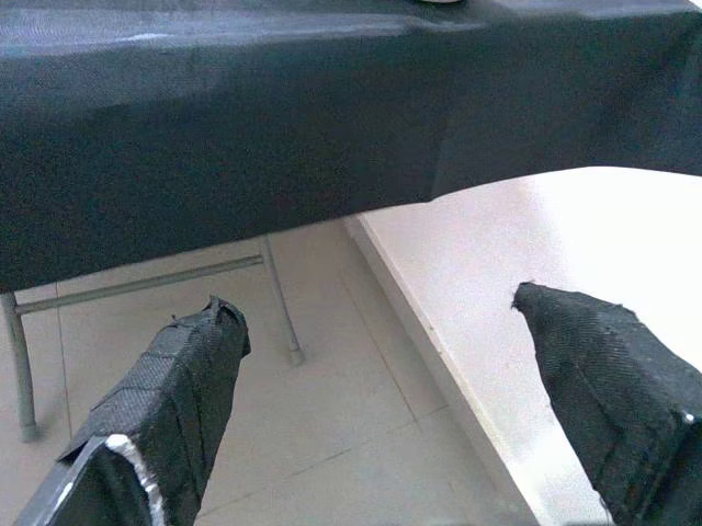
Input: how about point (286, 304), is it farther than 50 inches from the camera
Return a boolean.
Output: false
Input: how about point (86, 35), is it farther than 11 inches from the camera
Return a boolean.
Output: false
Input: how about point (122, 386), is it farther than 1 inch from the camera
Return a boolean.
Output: true
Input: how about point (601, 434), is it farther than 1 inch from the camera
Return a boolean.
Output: true
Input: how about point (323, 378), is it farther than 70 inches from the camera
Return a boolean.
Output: false
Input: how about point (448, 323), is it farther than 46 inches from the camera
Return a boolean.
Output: false
